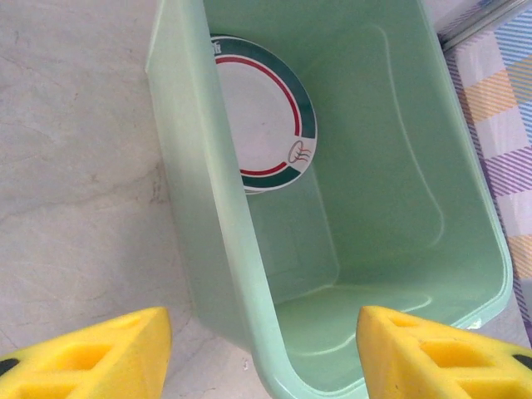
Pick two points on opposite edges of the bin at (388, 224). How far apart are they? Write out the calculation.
Physical span ≈ 28.6 cm
Edges: (174, 216), (474, 155)
Span in the image = √((474 - 174)² + (216 - 155)²) = 306 px
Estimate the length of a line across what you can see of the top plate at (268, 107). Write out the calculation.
Physical span ≈ 17.0 cm
Edges: (255, 44), (286, 184)
Span in the image = √((286 - 255)² + (184 - 44)²) = 143 px
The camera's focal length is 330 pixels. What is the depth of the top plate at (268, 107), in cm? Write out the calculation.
Depth = focal length × physical span / span in the image = 330 × 17.0 / 143 = 39.2 cm
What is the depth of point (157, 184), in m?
0.340
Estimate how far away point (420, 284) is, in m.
0.319
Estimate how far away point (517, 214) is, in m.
0.679
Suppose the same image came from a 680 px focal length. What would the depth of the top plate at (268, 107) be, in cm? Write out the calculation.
Depth = focal length × physical span / span in the image = 680 × 17.0 / 143 = 80.8 cm
